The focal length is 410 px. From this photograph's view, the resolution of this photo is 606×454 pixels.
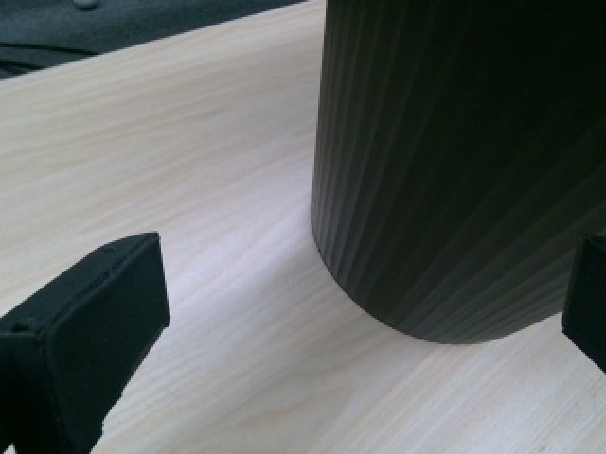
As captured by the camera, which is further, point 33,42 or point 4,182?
point 33,42

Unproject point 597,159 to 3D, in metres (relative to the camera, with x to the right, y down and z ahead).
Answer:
(0.080, -0.018, 0.106)

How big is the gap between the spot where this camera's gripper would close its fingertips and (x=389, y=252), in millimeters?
92

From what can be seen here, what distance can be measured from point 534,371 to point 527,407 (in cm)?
2.5

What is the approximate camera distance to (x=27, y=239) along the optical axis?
0.286 metres

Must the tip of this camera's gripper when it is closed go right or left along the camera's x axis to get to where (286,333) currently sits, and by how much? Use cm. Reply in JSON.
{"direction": "left", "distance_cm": 2.6}

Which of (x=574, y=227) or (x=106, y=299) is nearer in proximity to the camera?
(x=106, y=299)

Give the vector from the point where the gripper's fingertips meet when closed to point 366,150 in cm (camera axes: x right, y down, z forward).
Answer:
(1.0, -3.9, 5.5)

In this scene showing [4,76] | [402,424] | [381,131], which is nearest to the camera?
[381,131]

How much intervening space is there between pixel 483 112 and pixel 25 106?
0.371 metres

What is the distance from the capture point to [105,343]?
2.69 inches

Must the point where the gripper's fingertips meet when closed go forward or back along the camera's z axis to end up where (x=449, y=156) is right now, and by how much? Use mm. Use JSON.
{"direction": "forward", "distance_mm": 20}

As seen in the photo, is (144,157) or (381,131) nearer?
(381,131)

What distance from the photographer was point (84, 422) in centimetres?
6.4

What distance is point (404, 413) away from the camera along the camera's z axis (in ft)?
0.803

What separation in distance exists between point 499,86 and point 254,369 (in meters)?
0.208

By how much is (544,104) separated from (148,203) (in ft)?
0.890

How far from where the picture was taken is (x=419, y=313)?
0.762 feet

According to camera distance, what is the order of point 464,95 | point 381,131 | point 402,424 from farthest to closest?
point 402,424, point 381,131, point 464,95

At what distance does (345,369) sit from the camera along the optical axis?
255mm

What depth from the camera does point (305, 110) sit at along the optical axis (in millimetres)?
376

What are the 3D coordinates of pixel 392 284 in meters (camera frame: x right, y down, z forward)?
(0.049, 0.032, 0.222)

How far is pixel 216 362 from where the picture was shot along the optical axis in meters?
0.252

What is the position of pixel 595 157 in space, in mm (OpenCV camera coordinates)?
(79, -19, 106)

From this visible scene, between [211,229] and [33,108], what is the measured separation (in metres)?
0.191

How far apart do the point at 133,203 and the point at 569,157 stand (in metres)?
0.280

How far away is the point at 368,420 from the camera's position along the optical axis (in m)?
0.241
